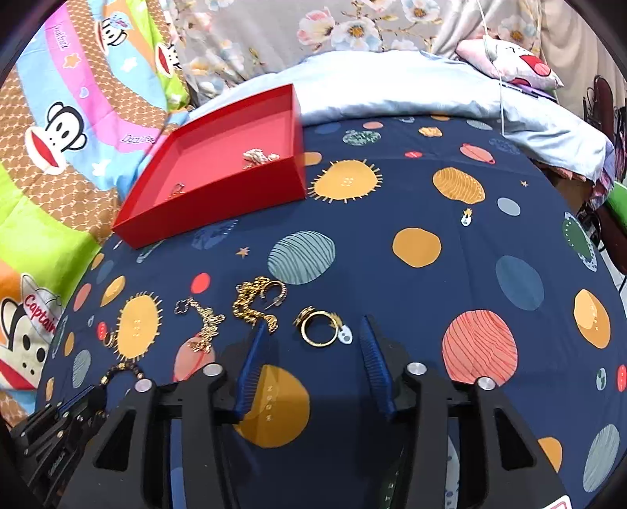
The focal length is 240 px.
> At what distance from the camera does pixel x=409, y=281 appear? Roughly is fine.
about 14 cm
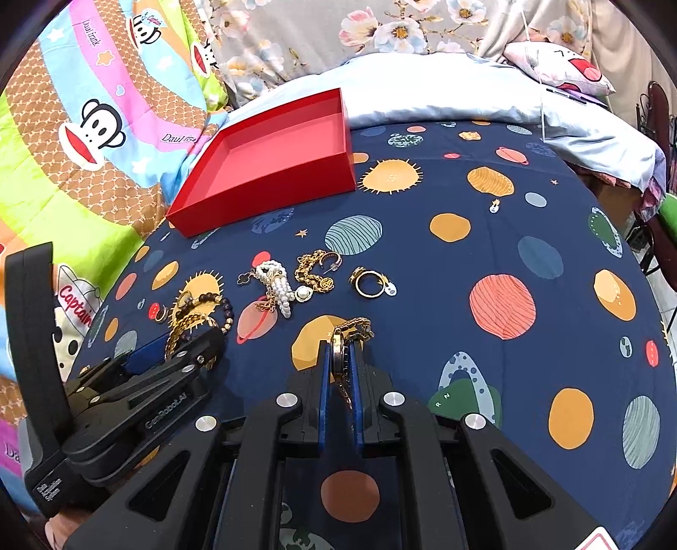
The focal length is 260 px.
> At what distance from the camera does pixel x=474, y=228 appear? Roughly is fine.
about 19 cm
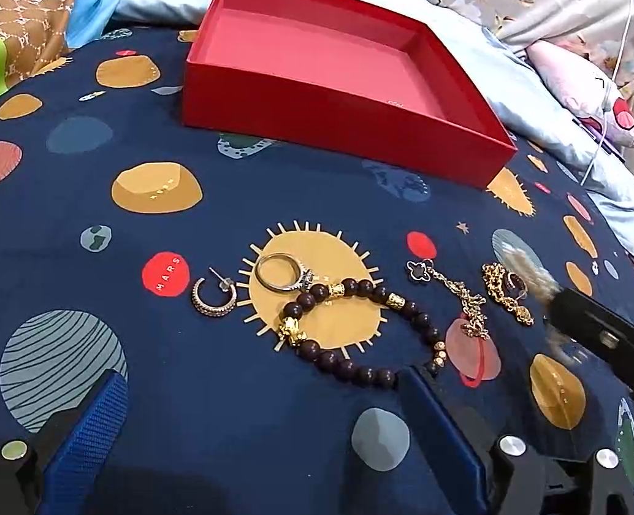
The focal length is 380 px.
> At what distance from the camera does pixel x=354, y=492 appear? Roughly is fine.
about 11 cm
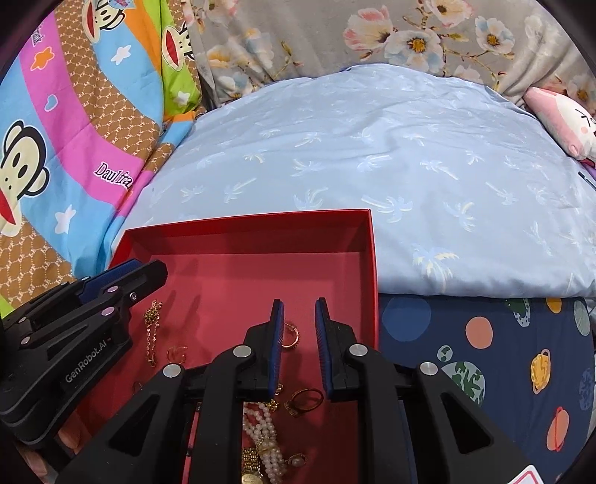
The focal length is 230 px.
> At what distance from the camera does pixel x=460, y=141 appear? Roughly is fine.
about 29 cm
